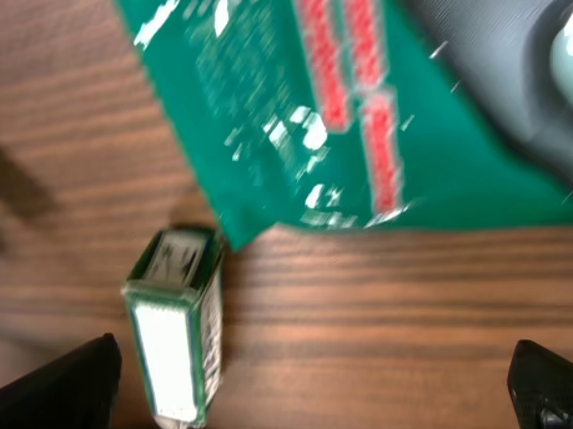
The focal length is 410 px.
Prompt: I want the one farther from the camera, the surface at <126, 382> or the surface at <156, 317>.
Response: the surface at <126, 382>

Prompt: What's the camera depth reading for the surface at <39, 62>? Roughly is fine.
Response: Its depth is about 14 cm.

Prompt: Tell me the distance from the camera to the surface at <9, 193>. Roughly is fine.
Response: The depth is 18 cm.

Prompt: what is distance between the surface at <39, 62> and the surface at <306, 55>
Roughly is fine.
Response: About 10 cm.

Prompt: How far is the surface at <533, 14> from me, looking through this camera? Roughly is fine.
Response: Maybe 7 cm.

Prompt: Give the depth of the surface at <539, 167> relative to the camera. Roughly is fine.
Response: I'd estimate 9 cm.

